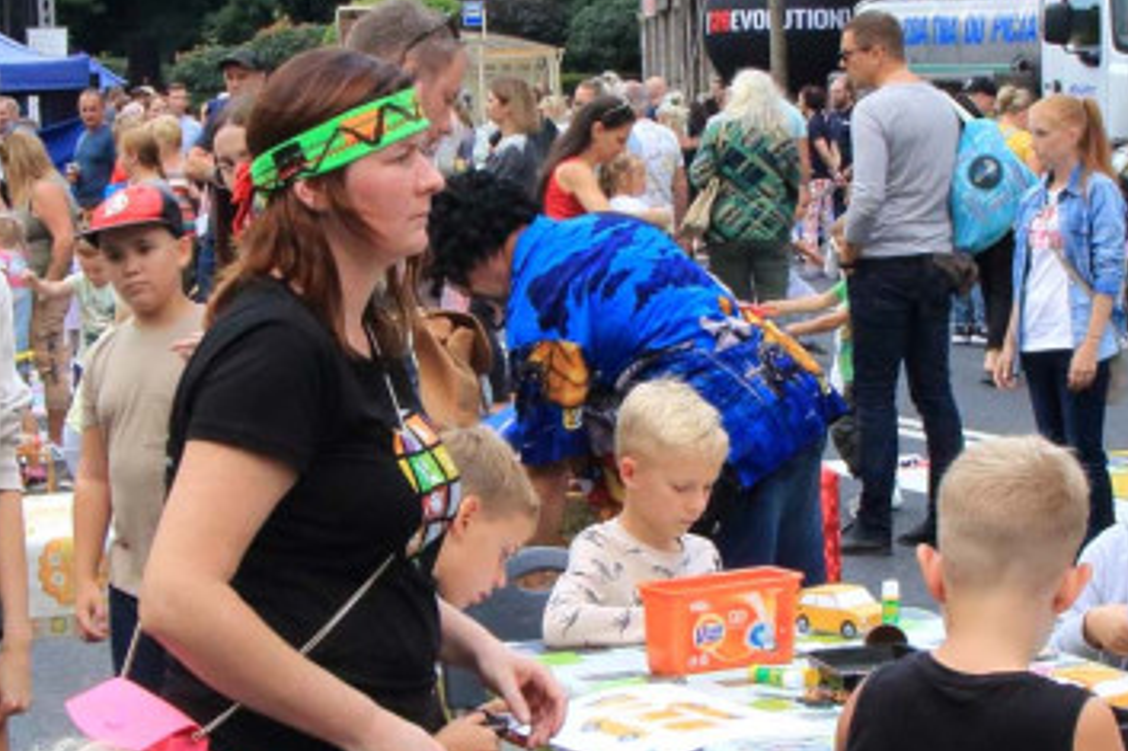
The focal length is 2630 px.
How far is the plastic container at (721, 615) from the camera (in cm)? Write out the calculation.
Edge pixels: (643, 630), (798, 613)
Actual span ≈ 30.2 cm
Apparent span = √((798 − 643)² + (630 − 613)²) = 156 px
Depth = focal length × actual span / apparent span = 2630 × 30.2 / 156 = 509.1 cm
